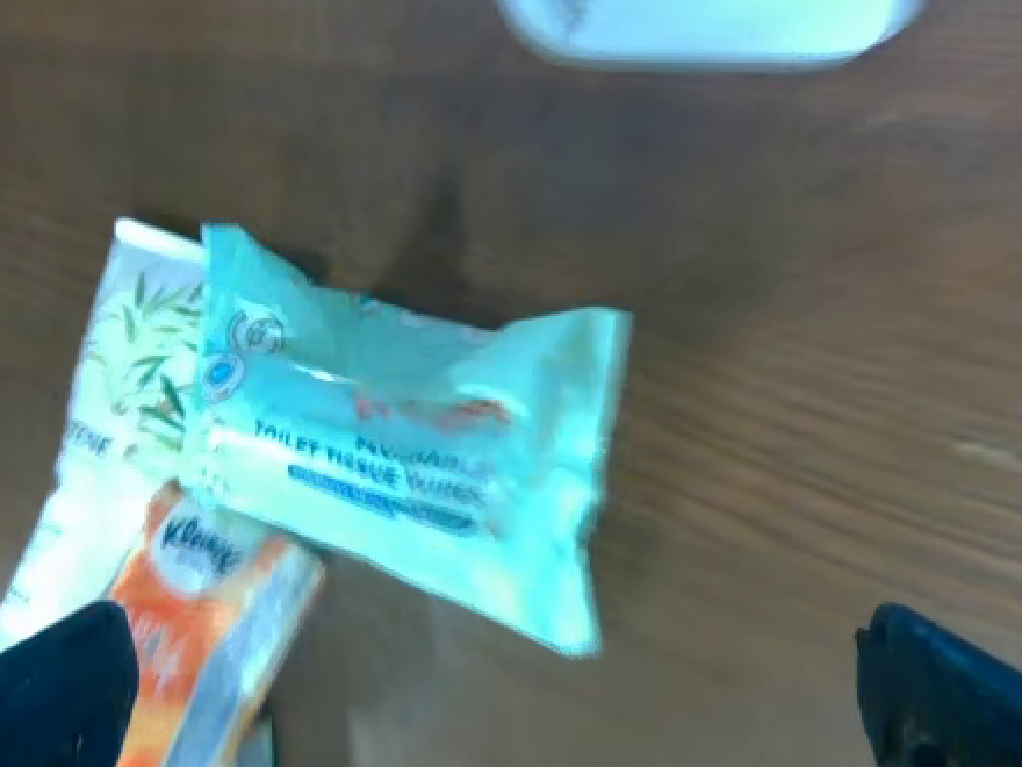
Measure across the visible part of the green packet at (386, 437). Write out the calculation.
Real size ≈ 10.8 cm
Edge pixels: (193, 394), (603, 485)
Size in pixels = √((603 − 193)² + (485 − 394)²) = 420 px
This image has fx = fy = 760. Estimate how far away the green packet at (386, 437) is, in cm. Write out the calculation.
Depth = focal length × real size / size in pixels = 760 × 10.8 / 420 = 19.5 cm
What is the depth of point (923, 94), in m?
0.17
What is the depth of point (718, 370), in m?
0.19
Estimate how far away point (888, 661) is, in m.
0.09
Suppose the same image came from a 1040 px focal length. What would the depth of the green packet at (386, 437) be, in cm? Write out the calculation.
Depth = focal length × real size / size in pixels = 1040 × 10.8 / 420 = 26.7 cm
